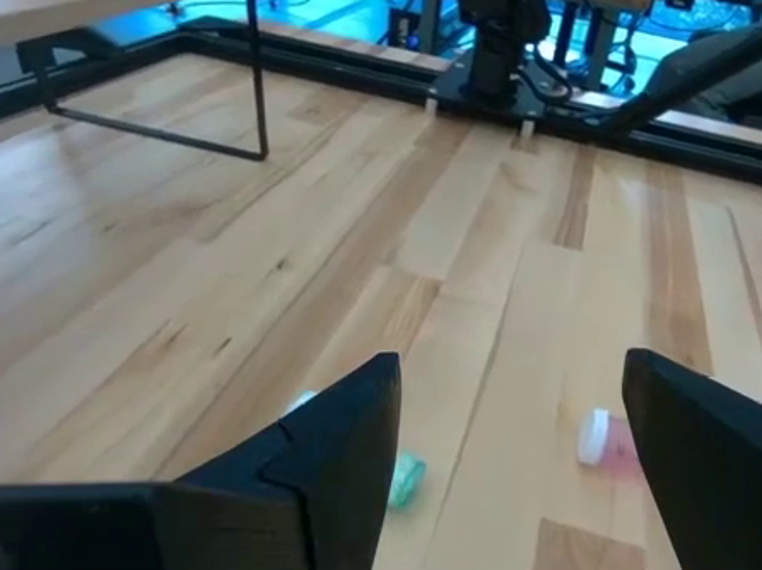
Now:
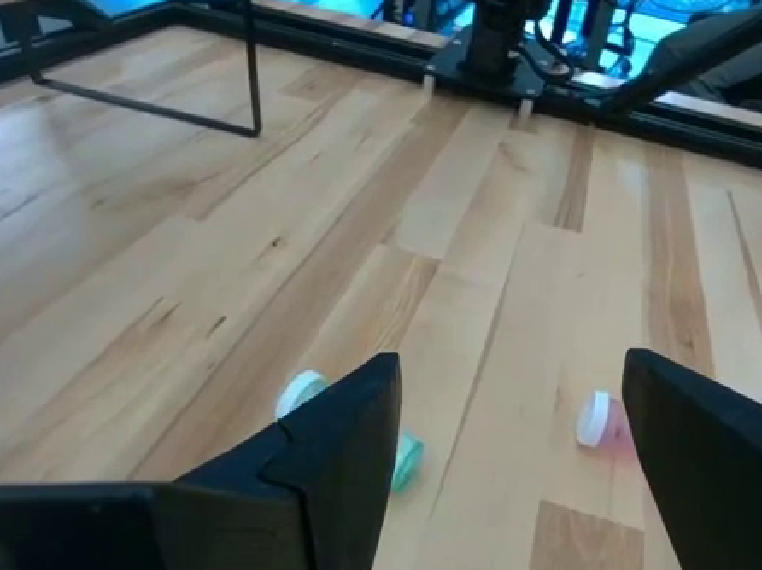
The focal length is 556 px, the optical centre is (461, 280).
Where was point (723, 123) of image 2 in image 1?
[722, 141]
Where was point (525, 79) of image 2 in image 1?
[525, 100]
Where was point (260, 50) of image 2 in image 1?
[266, 75]
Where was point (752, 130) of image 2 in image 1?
[751, 147]
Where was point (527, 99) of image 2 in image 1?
[528, 120]
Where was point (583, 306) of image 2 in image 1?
[584, 324]
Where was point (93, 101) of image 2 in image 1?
[105, 128]
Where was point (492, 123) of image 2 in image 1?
[494, 144]
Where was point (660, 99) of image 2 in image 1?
[660, 118]
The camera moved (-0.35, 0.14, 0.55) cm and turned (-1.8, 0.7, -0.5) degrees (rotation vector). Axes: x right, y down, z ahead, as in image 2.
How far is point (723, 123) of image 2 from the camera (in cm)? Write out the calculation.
In image 1: (722, 141)
Lens distortion: small
Without the rotation = (722, 141) rotated by (1.8, -0.7, 0.5) degrees = (717, 125)
Disparity in x = 717 − 723 = -6 px, too small to triangulate
Depth ≈ 59.7 cm
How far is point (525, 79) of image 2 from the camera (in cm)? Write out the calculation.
In image 1: (525, 100)
Lens distortion: small
Without the rotation = (525, 100) rotated by (1.8, -0.7, 0.5) degrees = (520, 81)
Disparity in x = 520 − 525 = -5 px, too small to triangulate
Depth ≈ 58.8 cm
